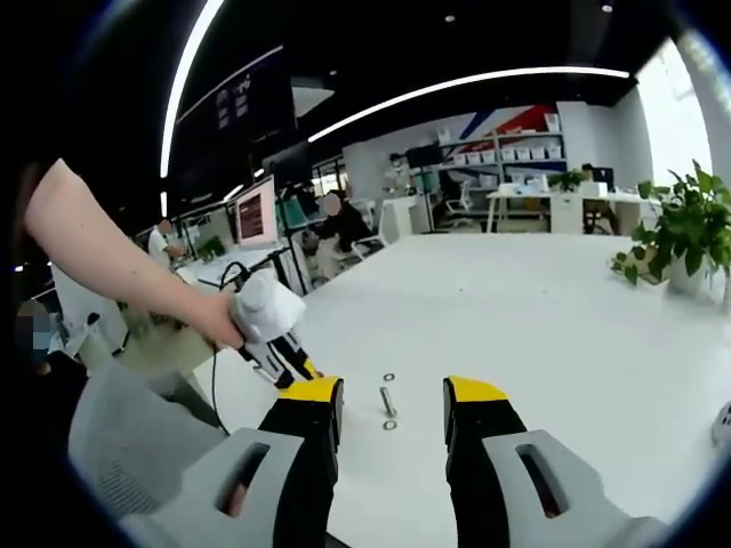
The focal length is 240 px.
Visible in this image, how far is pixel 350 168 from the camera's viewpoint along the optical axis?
6.030 meters

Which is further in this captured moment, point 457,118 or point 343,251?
point 457,118

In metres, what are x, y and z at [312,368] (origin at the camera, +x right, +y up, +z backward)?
(-0.114, -0.148, -0.344)

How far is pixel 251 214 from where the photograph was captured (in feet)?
2.701

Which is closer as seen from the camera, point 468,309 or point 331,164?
point 468,309

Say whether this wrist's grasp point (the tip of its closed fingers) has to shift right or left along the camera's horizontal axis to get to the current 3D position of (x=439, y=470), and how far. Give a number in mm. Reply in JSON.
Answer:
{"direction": "right", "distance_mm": 51}

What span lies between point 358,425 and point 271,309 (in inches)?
8.08

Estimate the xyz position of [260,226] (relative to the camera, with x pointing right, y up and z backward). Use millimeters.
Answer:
(-457, 170, -794)

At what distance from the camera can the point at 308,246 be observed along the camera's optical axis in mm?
3210

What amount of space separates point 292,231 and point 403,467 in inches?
83.08

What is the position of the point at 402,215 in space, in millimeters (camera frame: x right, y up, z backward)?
(273, 920, -3775)

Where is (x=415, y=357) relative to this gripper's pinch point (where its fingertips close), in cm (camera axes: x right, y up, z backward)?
(4.2, -9.8, -28.7)

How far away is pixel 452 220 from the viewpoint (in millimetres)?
4421

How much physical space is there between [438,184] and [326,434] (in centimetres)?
477.1

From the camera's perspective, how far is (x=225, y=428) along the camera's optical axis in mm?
285

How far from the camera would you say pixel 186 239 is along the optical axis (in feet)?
12.005

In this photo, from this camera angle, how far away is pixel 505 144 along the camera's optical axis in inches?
160.28

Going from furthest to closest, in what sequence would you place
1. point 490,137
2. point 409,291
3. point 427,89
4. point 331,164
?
1. point 331,164
2. point 490,137
3. point 427,89
4. point 409,291

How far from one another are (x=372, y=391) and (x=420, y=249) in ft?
2.580

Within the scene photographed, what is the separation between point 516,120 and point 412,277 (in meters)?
5.135

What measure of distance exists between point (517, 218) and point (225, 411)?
496.9cm

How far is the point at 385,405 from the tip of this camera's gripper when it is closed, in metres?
0.211

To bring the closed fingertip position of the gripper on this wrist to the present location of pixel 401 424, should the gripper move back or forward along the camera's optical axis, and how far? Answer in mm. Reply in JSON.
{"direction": "forward", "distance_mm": 157}

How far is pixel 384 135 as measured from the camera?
536.1cm

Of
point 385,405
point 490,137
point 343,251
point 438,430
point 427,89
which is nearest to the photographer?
point 438,430

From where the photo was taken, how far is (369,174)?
19.275 feet

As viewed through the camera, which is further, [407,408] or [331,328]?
[331,328]
